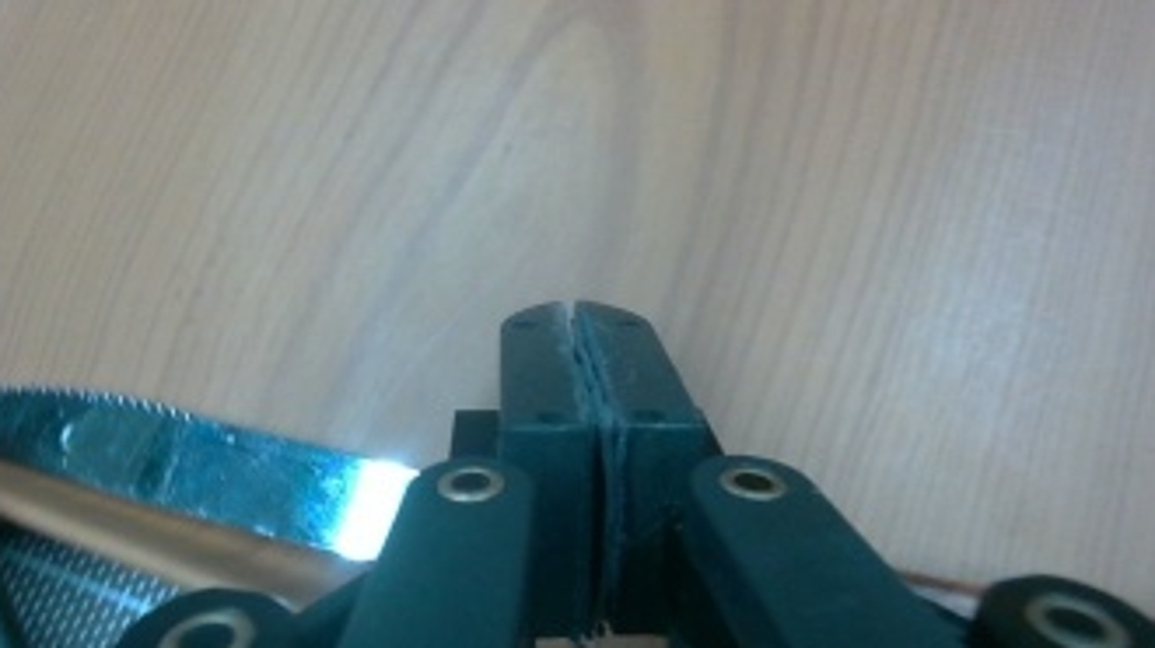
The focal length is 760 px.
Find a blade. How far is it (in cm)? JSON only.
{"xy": [236, 478], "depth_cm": 11.5}
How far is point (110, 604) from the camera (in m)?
0.118
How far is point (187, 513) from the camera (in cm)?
11.4
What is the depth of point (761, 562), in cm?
6.6
